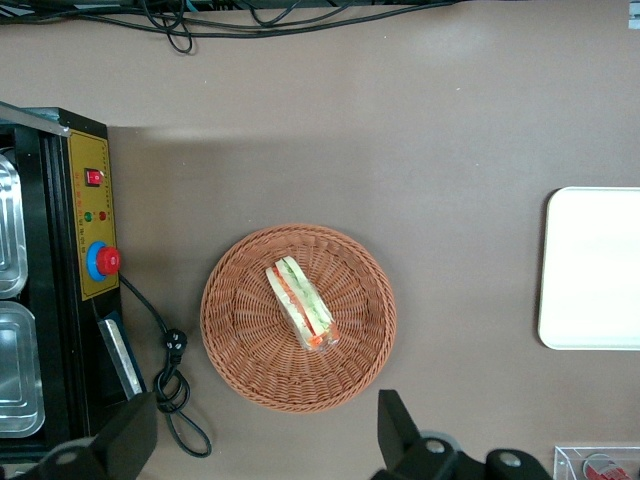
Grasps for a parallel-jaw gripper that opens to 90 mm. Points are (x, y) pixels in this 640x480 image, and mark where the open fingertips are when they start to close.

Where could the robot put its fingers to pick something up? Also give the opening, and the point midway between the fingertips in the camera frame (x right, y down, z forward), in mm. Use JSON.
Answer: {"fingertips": [[164, 353], [187, 358]], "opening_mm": 38, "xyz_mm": [-240, 182, 633]}

